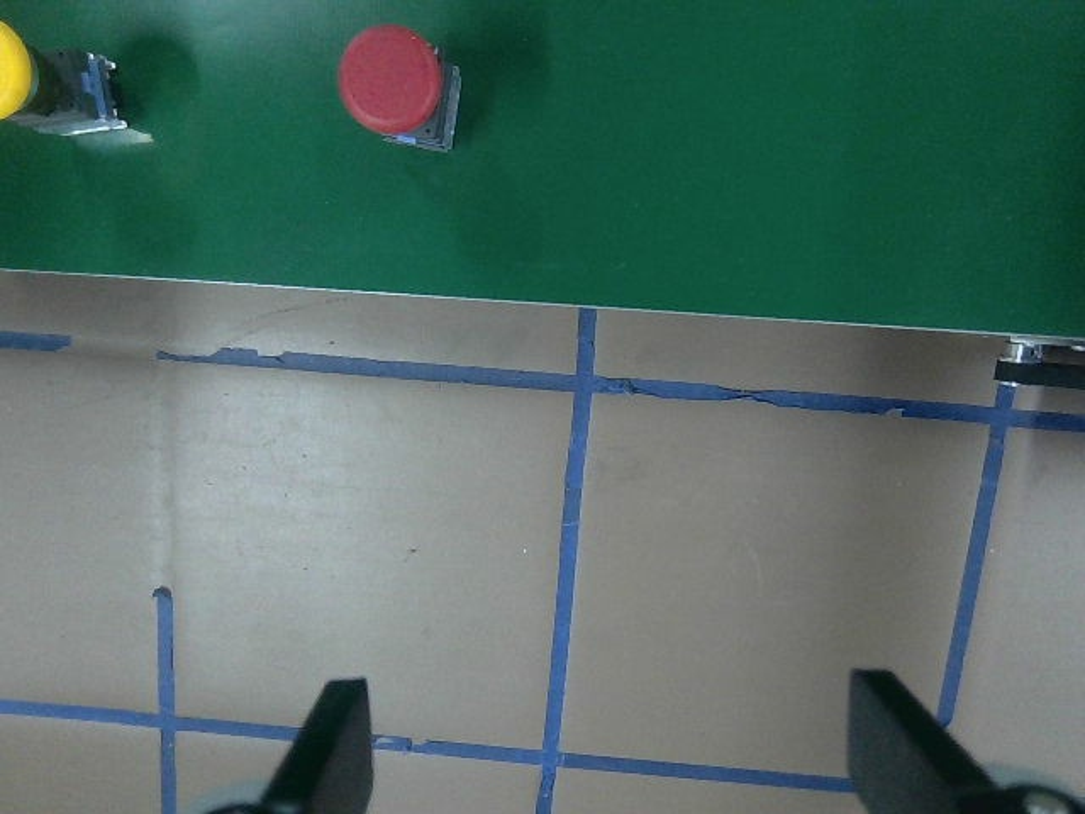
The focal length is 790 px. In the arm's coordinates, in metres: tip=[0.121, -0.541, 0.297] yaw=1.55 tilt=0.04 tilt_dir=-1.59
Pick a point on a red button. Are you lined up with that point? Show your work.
Red button: pixel (390, 68)
Spot straight below the gripper: (590, 448)
Error right in the image ≈ -0.074 m
Error up in the image ≈ 0.171 m
Image right, in the arm's axes = (cos(yaw), sin(yaw)) = (cos(1.55), sin(1.55)) = (0.021, 1.000)
Image up, in the arm's axes = (-sin(yaw), cos(yaw)) = (-1.000, 0.021)
Move = error right · image right + error up · image up = -0.074 · (0.021, 1.000) + 0.171 · (-1.000, 0.021) = (-0.173, -0.070) m
Goal = tip + move = (0.121, -0.541) + (-0.173, -0.070) = (-0.052, -0.611) m
Length of the move = √((-0.173)² + (-0.070)²) = 0.187 m
Lined up (within 0.02 m)? 0.187 ≥ 0.02, so no
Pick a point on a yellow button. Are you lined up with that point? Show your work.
Yellow button: pixel (17, 68)
Spot straight below the gripper: (590, 448)
Error right in the image ≈ -0.216 m
Error up in the image ≈ 0.175 m
Image right, in the arm's axes = (cos(yaw), sin(yaw)) = (cos(1.55), sin(1.55)) = (0.021, 1.000)
Image up, in the arm's axes = (-sin(yaw), cos(yaw)) = (-1.000, 0.021)
Move = error right · image right + error up · image up = -0.216 · (0.021, 1.000) + 0.175 · (-1.000, 0.021) = (-0.180, -0.212) m
Goal = tip + move = (0.121, -0.541) + (-0.180, -0.212) = (-0.059, -0.753) m
Length of the move = √((-0.180)² + (-0.212)²) = 0.278 m
Lined up (within 0.02 m)? 0.278 ≥ 0.02, so no
